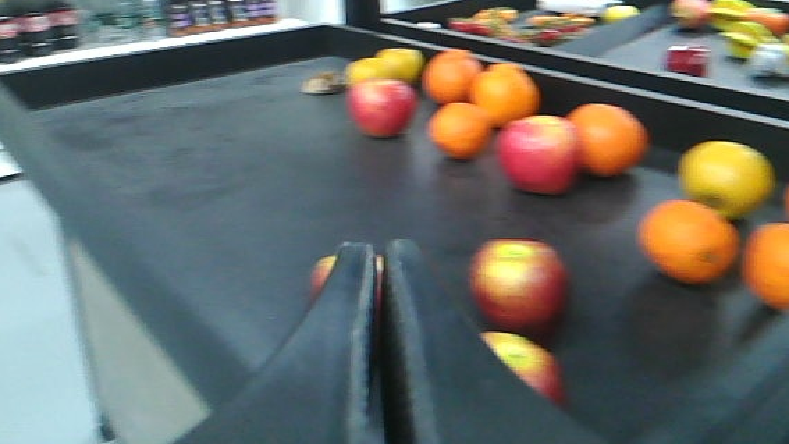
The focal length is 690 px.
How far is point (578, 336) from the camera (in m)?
0.570
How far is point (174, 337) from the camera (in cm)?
55.2
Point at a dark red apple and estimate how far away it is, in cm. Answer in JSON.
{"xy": [518, 274], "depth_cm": 52.8}
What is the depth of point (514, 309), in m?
0.522
